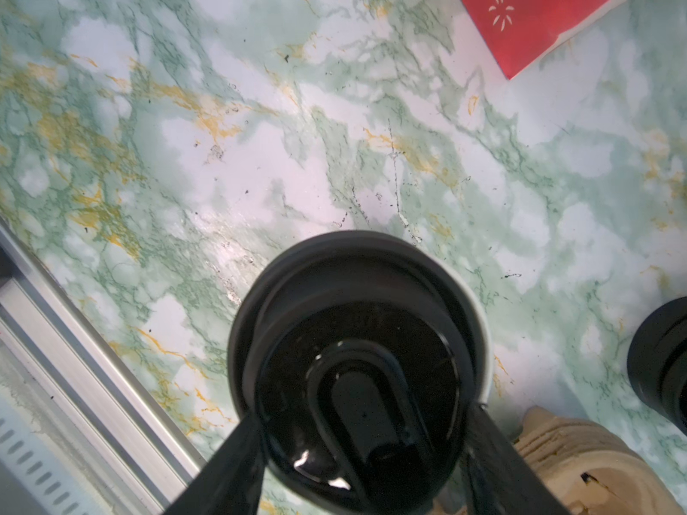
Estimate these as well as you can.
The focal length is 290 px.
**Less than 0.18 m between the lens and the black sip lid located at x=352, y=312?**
Yep.

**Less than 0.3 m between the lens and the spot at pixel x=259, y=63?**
Yep.

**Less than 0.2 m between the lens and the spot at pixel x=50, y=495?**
Nope.

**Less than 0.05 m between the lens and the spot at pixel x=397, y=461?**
Nope.

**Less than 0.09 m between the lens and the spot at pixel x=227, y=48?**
Nope.

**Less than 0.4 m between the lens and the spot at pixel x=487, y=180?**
Yep.

